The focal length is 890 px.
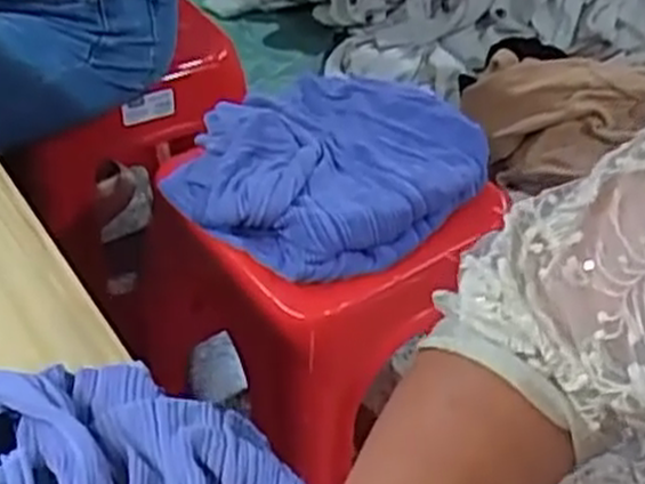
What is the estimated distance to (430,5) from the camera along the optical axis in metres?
1.969

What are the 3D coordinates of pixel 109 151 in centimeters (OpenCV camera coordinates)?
(-27.5, -11.7, 114.5)

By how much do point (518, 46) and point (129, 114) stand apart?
0.987m

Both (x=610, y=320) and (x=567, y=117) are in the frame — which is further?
(x=567, y=117)

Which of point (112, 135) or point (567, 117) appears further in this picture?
point (567, 117)

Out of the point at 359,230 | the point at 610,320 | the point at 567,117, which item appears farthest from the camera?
the point at 567,117

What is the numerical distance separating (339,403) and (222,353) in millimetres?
494

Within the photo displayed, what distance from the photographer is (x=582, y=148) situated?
1.651 metres

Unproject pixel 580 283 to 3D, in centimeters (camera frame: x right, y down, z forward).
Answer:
(9.6, 1.6, 33.2)

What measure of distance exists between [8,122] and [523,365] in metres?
0.823

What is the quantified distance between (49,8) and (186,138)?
26.1 cm

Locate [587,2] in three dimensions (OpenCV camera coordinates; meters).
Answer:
(0.545, -0.492, 1.838)

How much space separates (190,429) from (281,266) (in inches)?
16.73

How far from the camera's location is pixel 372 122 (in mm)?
949

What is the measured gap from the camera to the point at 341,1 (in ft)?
6.822

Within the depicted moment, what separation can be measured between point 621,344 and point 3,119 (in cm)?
85.5

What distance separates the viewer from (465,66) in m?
1.922

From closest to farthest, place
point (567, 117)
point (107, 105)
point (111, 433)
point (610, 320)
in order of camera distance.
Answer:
point (610, 320) → point (111, 433) → point (107, 105) → point (567, 117)

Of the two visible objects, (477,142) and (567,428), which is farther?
(477,142)

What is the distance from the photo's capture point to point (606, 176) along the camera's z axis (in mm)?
332

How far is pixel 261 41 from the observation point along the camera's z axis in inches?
82.57

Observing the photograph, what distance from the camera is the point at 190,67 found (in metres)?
1.155

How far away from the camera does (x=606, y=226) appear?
0.325m
